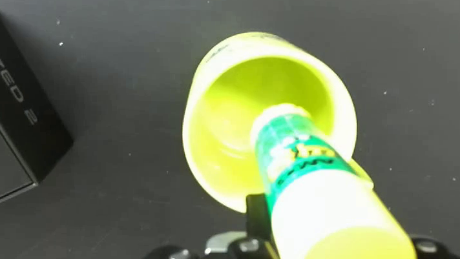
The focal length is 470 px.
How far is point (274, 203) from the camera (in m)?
0.143
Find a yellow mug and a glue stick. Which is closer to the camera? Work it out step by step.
Yellow mug: pixel (257, 73), depth ≈ 27.0 cm
Glue stick: pixel (343, 243), depth ≈ 11.5 cm
Depths: 11.5 < 27.0
Answer: glue stick
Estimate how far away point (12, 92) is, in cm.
27.9
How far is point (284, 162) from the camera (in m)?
0.154
